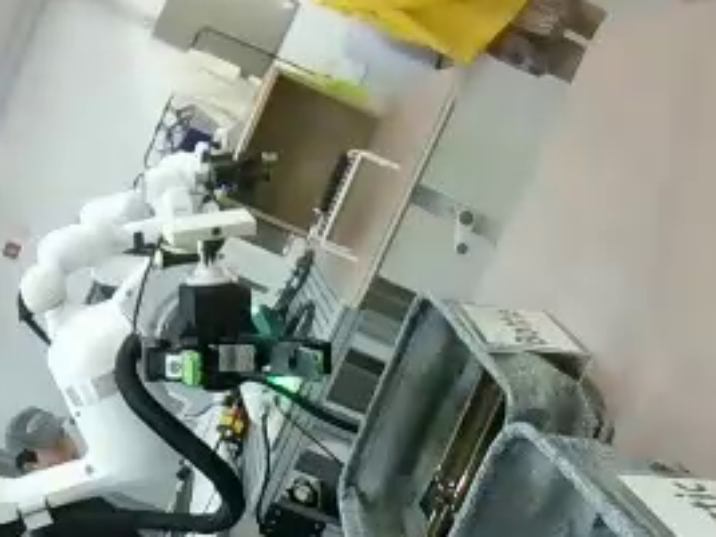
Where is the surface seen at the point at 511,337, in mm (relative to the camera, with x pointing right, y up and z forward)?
(114, -50, 712)

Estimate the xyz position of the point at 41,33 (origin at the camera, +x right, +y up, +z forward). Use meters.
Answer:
(-1.755, 1.363, 5.187)

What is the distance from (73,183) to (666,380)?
5119mm

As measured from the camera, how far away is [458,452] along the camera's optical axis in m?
0.84

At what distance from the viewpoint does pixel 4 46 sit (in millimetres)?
4892

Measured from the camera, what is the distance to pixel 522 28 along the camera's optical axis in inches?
87.94

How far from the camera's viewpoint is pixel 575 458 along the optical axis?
465mm

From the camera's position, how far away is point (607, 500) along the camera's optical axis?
407mm

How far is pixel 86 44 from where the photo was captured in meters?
5.25

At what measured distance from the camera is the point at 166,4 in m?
5.27

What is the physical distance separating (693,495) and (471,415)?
1.349 feet

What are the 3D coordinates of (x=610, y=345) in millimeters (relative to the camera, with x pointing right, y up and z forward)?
(181, -53, 679)

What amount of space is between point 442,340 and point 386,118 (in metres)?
1.68

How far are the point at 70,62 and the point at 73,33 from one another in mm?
168

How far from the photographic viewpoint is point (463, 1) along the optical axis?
221.2cm

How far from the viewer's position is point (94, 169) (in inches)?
211.01

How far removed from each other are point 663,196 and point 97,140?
16.347ft
